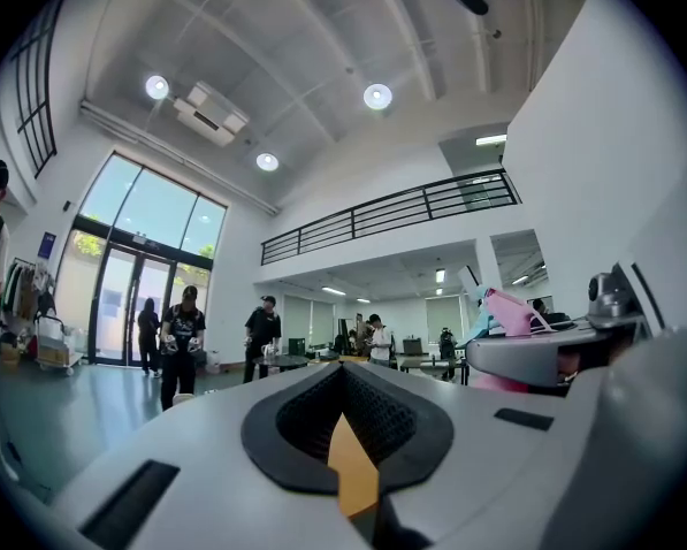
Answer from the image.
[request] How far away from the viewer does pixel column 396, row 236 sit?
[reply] 253 cm
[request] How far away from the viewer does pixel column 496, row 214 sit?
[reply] 187 cm
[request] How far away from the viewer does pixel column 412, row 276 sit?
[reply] 412 cm
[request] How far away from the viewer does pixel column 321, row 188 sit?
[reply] 386 cm
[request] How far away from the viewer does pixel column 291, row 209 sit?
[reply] 424 cm
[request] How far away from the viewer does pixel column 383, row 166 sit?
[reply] 315 cm
